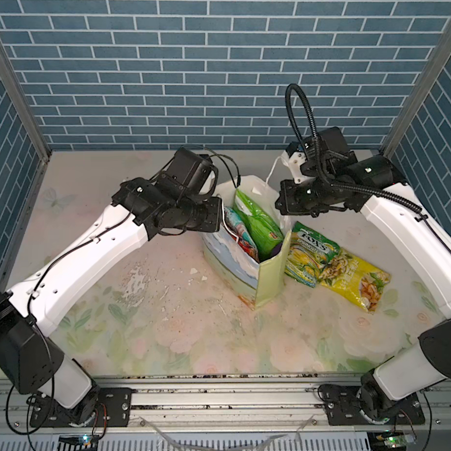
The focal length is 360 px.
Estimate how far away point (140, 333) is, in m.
0.854
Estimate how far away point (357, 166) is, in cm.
54.1
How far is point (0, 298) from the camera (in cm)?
42.4
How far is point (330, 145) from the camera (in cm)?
59.3
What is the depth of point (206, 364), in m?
0.814
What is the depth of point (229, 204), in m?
0.897
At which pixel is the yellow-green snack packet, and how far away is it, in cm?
(345, 273), 91.2 cm
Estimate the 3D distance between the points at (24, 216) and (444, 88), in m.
1.291
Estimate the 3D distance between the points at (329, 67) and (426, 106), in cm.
32.9
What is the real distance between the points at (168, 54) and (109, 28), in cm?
16.7
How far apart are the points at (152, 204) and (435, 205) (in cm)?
89.8
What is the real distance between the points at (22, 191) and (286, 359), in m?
0.904
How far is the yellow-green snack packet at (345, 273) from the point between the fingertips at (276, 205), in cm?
29.9
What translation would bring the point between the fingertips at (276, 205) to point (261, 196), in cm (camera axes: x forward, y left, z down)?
5.5, 2.4, -1.7
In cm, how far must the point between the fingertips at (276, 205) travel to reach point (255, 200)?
8.5
